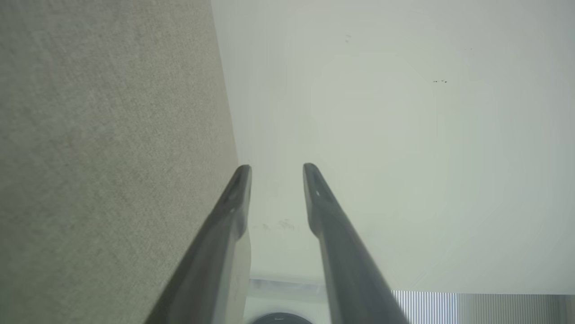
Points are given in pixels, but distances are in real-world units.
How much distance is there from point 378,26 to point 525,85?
1.459 ft

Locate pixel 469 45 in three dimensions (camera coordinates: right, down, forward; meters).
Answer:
(0.455, -0.271, 0.516)

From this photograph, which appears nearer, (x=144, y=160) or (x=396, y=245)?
(x=144, y=160)

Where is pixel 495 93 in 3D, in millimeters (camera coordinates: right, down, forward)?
(577, -168, 571)

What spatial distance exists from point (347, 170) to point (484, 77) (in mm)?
450

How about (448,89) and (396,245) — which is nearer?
(448,89)

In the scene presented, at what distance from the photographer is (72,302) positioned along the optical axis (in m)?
0.122

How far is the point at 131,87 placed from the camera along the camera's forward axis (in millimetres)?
158

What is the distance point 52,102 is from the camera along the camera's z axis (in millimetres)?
107

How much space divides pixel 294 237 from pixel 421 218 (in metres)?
0.513

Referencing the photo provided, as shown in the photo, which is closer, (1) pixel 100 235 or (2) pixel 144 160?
(1) pixel 100 235

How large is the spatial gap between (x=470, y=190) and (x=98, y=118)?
3.070 feet

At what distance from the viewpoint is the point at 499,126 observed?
61.6 cm

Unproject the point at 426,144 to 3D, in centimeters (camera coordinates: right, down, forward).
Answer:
(44.2, -3.3, 67.5)

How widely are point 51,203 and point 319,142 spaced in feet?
2.085

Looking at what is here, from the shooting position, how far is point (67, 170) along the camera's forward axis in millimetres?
116

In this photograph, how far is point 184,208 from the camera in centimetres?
23.9

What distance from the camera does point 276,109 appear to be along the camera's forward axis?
0.642 meters

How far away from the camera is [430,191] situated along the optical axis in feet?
2.451

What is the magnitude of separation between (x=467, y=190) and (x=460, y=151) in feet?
0.453

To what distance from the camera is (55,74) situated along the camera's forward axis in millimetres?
107

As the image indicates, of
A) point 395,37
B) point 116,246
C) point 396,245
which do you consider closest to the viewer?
point 116,246

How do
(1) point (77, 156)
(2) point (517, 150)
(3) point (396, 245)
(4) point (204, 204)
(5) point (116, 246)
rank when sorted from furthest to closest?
(3) point (396, 245) > (2) point (517, 150) > (4) point (204, 204) > (5) point (116, 246) > (1) point (77, 156)
